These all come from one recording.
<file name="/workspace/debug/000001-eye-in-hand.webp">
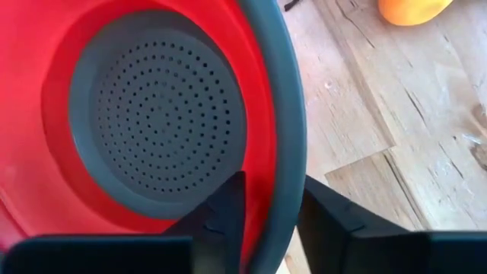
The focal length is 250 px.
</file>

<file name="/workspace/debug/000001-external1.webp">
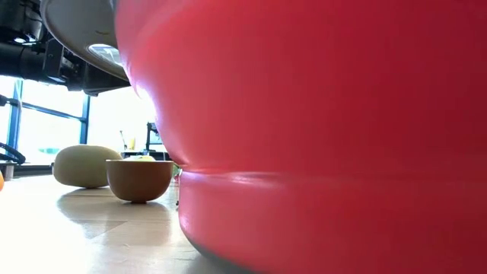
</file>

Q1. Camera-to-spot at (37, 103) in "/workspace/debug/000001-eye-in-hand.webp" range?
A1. 161mm or so.

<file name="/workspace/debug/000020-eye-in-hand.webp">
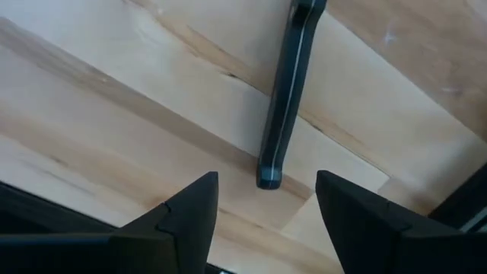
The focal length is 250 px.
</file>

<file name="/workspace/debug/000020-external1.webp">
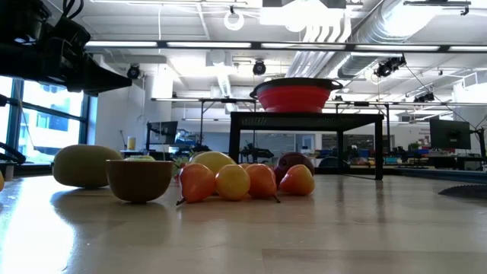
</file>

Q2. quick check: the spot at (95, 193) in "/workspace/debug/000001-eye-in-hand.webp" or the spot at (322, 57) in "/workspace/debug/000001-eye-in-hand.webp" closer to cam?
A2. The spot at (322, 57) in "/workspace/debug/000001-eye-in-hand.webp".

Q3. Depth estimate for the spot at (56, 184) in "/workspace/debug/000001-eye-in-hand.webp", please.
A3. The camera is 164mm from the spot at (56, 184) in "/workspace/debug/000001-eye-in-hand.webp".

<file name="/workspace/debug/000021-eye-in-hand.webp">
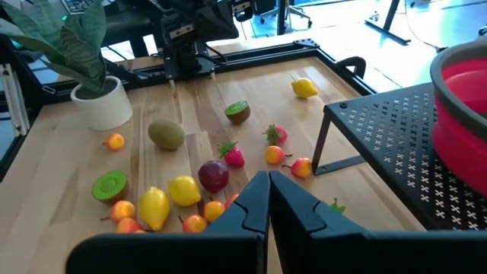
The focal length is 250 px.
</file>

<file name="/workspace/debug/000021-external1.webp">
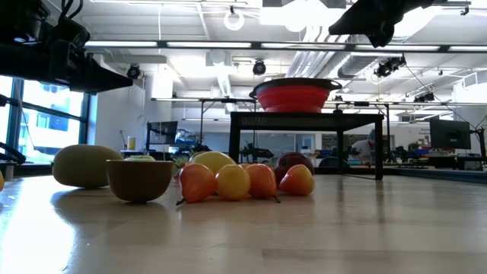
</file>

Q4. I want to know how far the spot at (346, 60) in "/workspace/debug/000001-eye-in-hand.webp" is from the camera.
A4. Close to 140mm.

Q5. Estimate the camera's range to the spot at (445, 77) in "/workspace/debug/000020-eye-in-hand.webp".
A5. I'd estimate 144mm.

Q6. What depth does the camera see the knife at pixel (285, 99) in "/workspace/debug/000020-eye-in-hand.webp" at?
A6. About 126mm from the camera.

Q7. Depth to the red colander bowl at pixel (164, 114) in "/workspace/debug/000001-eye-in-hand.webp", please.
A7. About 160mm.

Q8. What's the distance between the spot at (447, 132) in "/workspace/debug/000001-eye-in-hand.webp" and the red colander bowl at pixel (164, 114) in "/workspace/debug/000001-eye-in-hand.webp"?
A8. It comes to 165mm.

